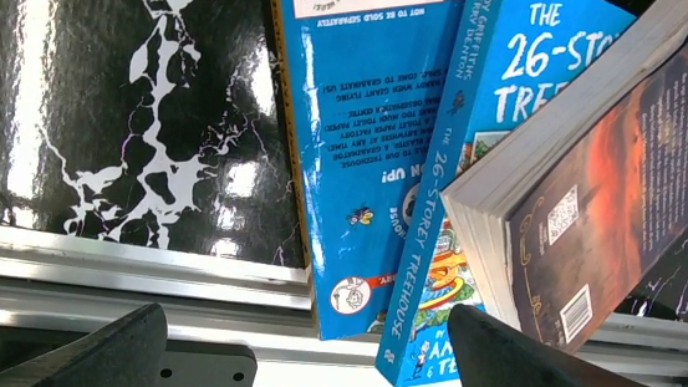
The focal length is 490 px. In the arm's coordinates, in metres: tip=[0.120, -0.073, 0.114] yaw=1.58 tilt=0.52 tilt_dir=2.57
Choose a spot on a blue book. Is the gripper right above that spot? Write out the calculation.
Blue book: pixel (533, 30)
Spot straight below the gripper: (248, 197)
Error right in the image ≈ 0.113 m
Error up in the image ≈ 0.080 m
Image right, in the arm's axes = (cos(yaw), sin(yaw)) = (cos(1.58), sin(1.58)) = (-0.009, 1.000)
Image up, in the arm's axes = (-sin(yaw), cos(yaw)) = (-1.000, -0.009)
Move = error right · image right + error up · image up = 0.113 · (-0.009, 1.000) + 0.080 · (-1.000, -0.009) = (-0.081, 0.112) m
Goal = tip + move = (0.120, -0.073) + (-0.081, 0.112) = (0.039, 0.039) m
Distance to move = √((-0.081)² + 0.112²) = 0.138 m
Lined up (within 0.02 m)? 0.138 ≥ 0.02, so no
